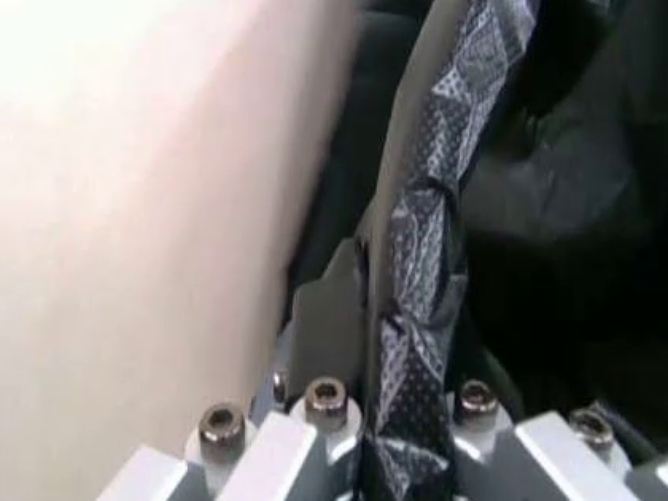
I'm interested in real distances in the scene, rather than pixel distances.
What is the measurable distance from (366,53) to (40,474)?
1.040ft

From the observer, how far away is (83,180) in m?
0.306

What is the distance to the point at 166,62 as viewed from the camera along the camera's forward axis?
30.0 centimetres

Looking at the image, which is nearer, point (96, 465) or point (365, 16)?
point (365, 16)

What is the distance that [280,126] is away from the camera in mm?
338

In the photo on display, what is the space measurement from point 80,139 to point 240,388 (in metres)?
0.181

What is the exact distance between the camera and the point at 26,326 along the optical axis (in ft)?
1.062

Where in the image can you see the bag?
(455, 96)

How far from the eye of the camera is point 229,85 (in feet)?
1.038

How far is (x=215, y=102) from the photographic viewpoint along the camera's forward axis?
31.7 centimetres

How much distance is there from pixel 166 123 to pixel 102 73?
4.0 cm

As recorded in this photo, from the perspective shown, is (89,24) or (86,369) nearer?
(89,24)

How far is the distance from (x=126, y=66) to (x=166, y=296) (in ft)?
0.386

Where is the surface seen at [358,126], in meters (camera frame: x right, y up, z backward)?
(0.013, 0.051, -0.284)

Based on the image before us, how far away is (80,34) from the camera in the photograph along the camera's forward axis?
0.916 feet

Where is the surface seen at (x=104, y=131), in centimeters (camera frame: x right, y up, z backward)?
(-13.5, 5.2, -30.1)

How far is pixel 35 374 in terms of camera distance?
337 millimetres

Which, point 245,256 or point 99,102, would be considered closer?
point 99,102
